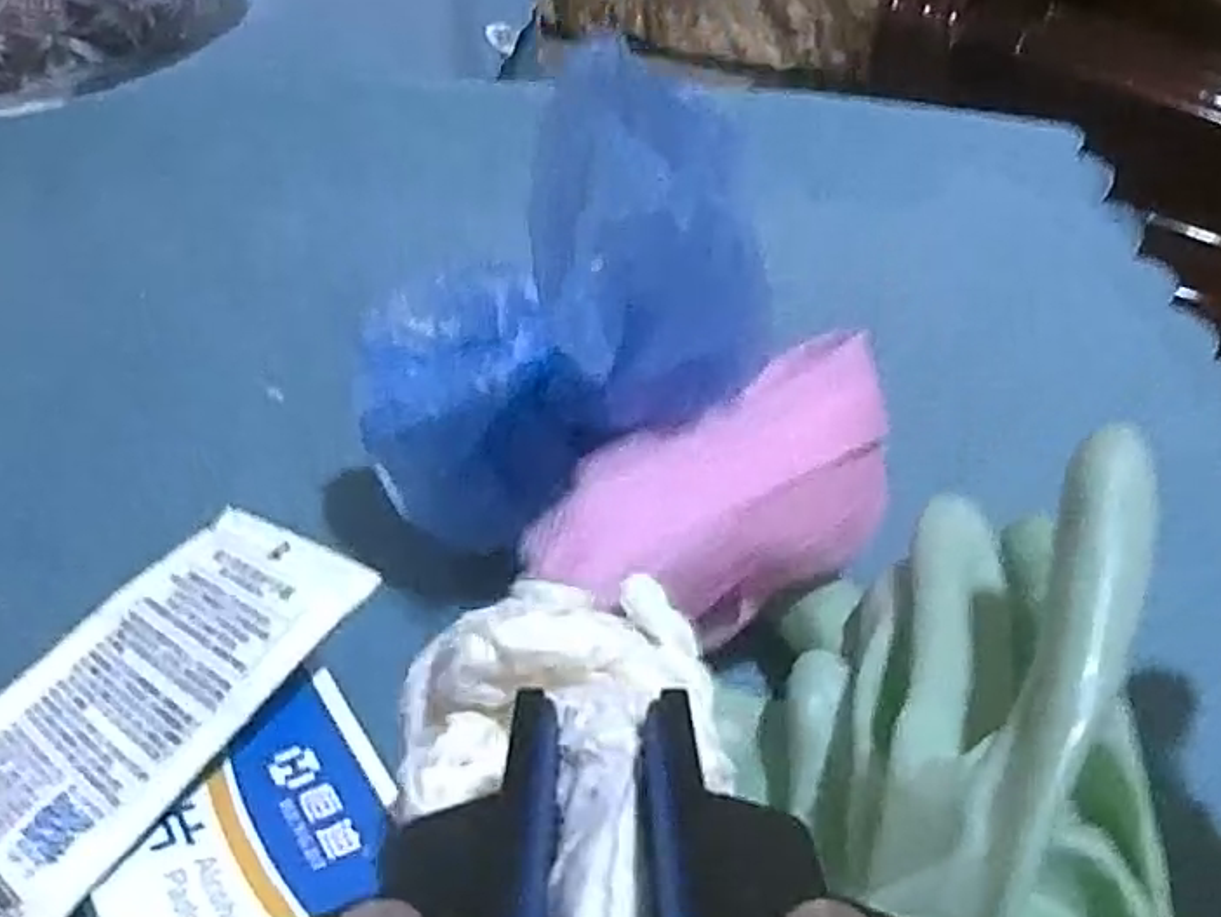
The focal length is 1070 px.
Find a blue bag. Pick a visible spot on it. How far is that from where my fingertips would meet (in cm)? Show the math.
Where the fingertips would meet: at (598, 748), depth ≈ 13.1 cm
Blue bag: at (489, 373), depth ≈ 21.8 cm
Ahead = object depth − fingertip depth = 21.8 − 13.1 = 8.7 cm
Right of the fingertips ≈ -2.2 cm
Down from the fingertips ≈ -5.4 cm
Total distance = √(ahead² + right² + down²) = √(8.7² + (-2.2)² + (-5.4)²) = 10.5 cm
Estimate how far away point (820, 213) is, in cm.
38.6
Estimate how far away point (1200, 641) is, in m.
0.233
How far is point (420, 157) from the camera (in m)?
0.410
